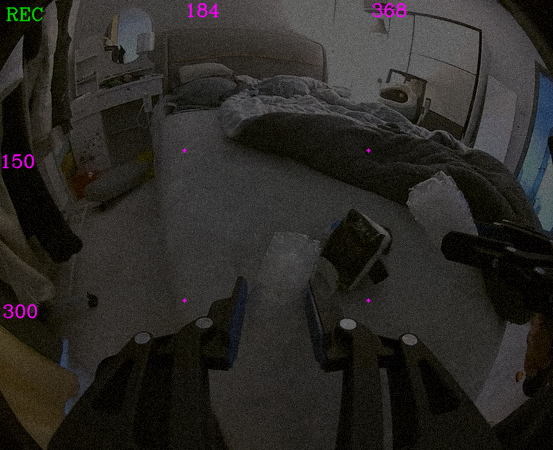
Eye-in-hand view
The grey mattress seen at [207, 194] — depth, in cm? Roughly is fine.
34 cm
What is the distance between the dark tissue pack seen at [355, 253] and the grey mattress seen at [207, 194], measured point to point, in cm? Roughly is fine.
25 cm
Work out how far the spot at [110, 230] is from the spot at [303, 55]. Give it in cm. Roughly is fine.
203 cm
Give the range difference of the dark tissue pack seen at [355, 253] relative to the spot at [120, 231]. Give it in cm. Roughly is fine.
-63 cm
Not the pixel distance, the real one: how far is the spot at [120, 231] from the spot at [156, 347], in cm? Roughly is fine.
105 cm
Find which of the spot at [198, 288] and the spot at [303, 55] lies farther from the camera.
the spot at [303, 55]
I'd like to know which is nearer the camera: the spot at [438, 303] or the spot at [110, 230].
the spot at [438, 303]
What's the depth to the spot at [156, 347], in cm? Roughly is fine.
6 cm
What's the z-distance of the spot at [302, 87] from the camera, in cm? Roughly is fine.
125 cm
